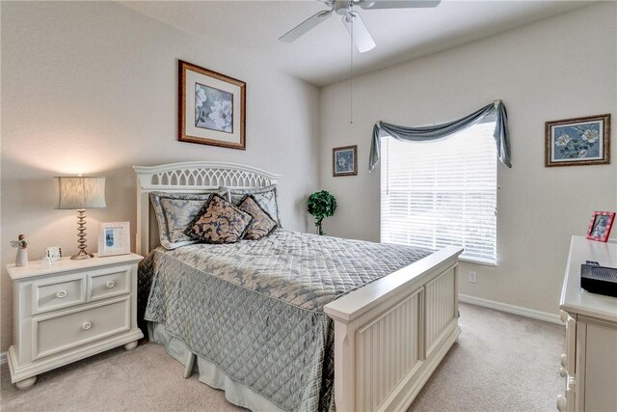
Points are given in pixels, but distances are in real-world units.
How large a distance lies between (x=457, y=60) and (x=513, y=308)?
273 centimetres

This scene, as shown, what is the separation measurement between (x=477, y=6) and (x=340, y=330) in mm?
3023

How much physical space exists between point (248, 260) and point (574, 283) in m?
1.63

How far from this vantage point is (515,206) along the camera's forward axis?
3.00 m

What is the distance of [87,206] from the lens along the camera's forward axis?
2.14m

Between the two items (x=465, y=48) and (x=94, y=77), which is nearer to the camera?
(x=94, y=77)

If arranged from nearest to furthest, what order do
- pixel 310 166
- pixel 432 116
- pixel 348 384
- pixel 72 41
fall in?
pixel 348 384 → pixel 72 41 → pixel 432 116 → pixel 310 166

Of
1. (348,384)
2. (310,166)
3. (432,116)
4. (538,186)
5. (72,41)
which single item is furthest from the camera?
(310,166)

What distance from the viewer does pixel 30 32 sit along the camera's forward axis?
85.6 inches

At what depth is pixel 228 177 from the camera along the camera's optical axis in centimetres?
335

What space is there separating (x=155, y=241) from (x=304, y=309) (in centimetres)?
194

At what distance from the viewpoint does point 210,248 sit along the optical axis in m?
2.35

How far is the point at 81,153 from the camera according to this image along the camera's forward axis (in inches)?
96.0

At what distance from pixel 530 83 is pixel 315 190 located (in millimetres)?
2875

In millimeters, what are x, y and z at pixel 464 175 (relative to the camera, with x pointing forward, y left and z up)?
(3320, -1754, 347)

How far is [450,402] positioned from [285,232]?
2025 millimetres

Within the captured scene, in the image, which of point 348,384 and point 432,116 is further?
point 432,116

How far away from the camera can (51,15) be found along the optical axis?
88.9 inches

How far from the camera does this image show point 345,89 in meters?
4.34

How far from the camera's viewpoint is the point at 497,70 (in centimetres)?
306

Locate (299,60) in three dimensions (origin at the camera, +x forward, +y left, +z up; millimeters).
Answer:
(3699, 115, 1827)

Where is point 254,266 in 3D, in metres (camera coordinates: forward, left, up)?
(1.78, 0.33, -0.37)

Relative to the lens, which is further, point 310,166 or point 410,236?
point 310,166
